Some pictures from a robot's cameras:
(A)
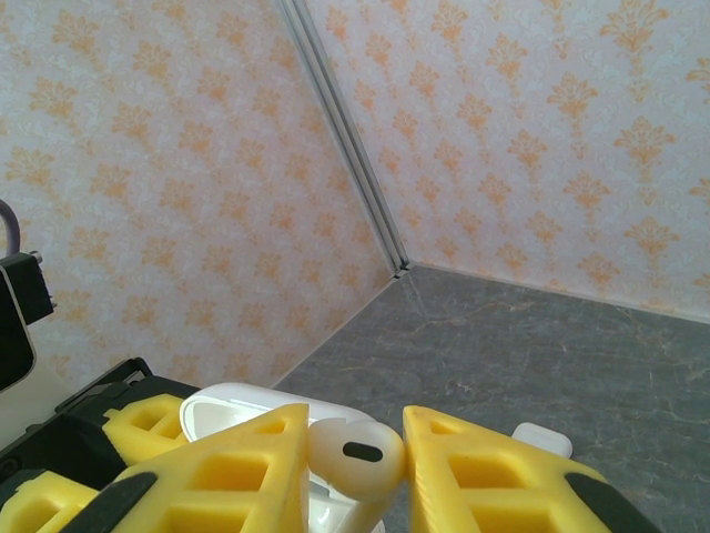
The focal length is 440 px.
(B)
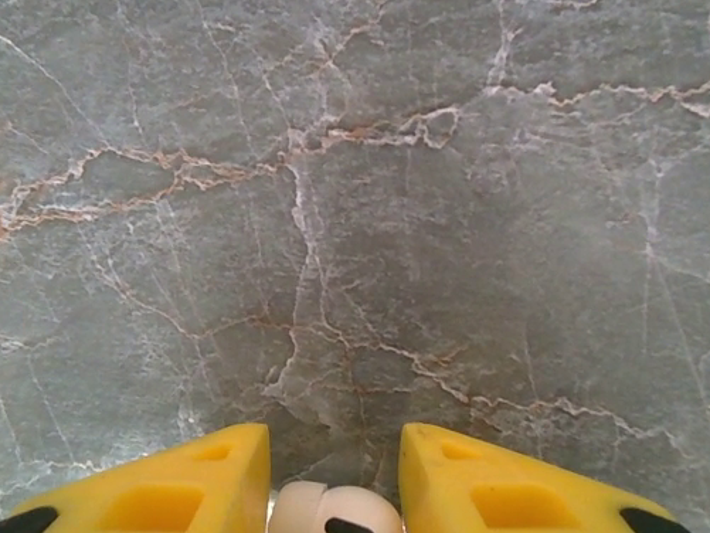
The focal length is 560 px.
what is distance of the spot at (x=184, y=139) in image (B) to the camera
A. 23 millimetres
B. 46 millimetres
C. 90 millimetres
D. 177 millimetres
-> C
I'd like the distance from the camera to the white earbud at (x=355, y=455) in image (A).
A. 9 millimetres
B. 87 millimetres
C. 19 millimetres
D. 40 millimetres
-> B
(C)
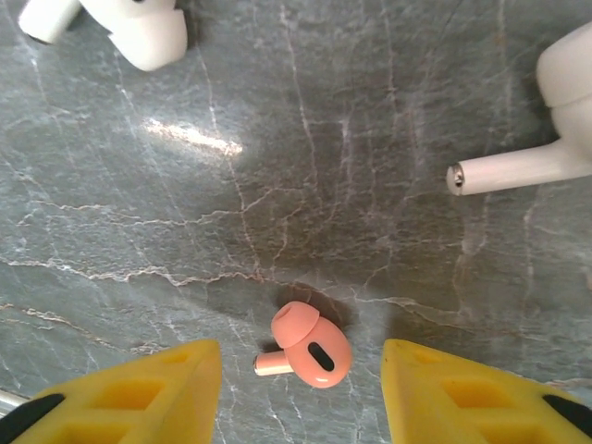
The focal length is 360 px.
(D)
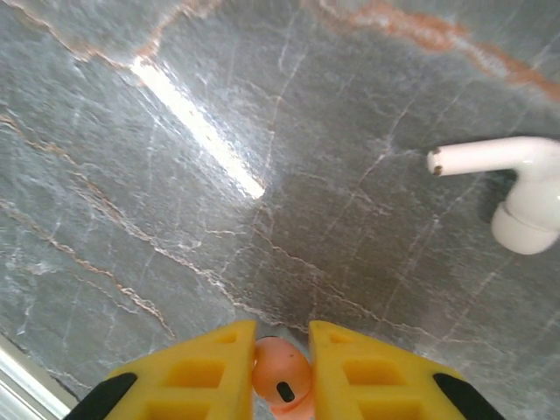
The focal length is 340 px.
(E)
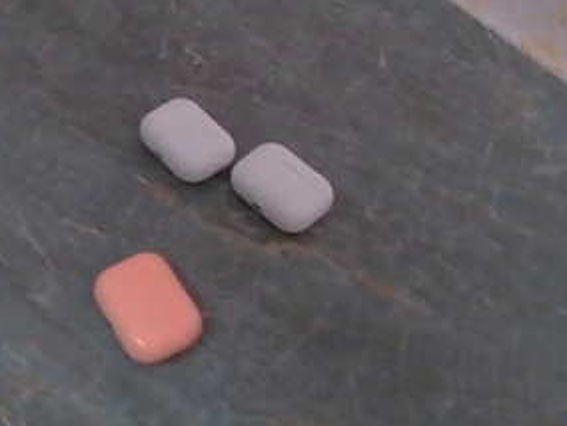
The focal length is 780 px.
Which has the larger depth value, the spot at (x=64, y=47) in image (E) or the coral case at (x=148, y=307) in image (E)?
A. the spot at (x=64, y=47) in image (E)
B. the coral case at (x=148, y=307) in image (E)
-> A
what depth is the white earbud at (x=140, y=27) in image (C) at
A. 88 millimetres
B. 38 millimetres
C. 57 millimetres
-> C
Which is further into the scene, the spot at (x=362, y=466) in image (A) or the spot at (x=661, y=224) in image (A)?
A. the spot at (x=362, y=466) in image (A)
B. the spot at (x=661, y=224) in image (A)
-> B
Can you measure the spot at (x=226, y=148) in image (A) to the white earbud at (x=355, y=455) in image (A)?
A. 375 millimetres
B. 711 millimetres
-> B
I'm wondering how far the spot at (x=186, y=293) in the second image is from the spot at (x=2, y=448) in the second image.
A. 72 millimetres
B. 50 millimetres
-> B
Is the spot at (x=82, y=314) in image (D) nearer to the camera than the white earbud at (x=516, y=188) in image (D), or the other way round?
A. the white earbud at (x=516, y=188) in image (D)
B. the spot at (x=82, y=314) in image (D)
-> A
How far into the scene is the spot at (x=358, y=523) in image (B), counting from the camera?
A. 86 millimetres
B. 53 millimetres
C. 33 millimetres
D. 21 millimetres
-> A
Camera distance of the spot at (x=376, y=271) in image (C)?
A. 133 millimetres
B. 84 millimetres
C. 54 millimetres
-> B
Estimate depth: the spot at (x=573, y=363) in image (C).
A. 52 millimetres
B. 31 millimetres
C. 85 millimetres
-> C
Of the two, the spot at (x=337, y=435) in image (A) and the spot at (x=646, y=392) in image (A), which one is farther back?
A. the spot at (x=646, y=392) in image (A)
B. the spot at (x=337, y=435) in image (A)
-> A
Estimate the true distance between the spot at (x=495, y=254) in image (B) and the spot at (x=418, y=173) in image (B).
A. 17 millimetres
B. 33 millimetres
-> A
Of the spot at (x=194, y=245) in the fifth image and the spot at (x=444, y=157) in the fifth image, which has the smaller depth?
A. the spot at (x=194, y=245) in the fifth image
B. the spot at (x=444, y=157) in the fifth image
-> A
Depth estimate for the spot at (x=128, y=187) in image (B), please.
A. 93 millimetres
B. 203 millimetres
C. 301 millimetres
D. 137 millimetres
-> A
